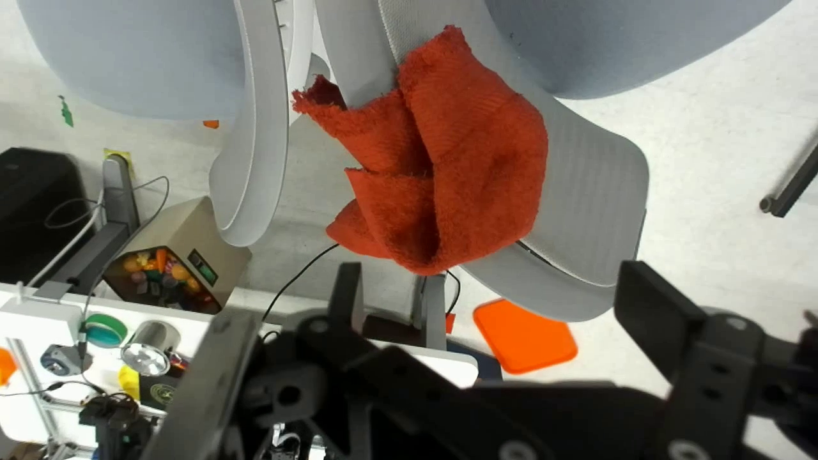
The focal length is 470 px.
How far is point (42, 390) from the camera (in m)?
1.102
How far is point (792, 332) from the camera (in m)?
1.626
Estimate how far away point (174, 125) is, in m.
1.403
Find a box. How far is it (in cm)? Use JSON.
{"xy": [177, 269], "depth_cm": 143.9}
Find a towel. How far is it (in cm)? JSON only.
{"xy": [444, 141], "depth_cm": 31.9}
